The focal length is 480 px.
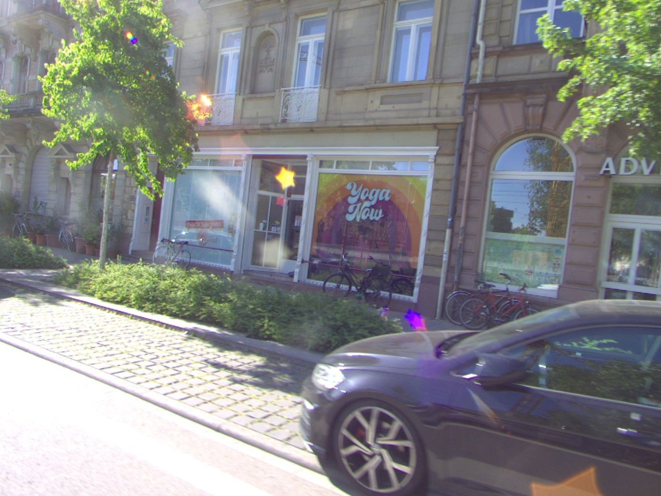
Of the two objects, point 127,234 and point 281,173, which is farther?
point 281,173

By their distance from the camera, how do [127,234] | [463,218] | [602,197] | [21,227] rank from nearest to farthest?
[602,197], [463,218], [127,234], [21,227]

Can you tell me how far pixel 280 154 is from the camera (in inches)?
532

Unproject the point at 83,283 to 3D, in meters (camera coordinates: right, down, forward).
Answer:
(-4.67, 0.65, 9.13)

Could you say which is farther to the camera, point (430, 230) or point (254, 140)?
point (254, 140)

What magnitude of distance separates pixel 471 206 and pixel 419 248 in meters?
1.66

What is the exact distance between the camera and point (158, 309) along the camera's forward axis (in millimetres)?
7933

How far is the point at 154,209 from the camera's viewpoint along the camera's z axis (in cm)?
1733

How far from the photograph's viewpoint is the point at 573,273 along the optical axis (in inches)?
372

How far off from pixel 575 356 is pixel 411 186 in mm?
8106

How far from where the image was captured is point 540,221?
15.2 m

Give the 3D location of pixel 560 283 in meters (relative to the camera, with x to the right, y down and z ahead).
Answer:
(4.77, 0.70, 9.98)

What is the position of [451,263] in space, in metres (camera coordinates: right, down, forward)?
(2.70, 0.34, 10.75)

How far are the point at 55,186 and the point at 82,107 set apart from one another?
1160 centimetres

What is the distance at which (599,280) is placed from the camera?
9.53m

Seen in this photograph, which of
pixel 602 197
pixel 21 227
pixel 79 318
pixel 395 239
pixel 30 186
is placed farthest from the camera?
pixel 30 186

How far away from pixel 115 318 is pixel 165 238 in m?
8.96

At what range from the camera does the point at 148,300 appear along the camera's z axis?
8146 millimetres

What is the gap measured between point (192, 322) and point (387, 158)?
658 cm

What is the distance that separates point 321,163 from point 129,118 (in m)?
5.33

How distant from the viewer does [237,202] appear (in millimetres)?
14753

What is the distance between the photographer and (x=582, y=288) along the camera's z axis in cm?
937

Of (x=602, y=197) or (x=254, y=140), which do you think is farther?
(x=254, y=140)
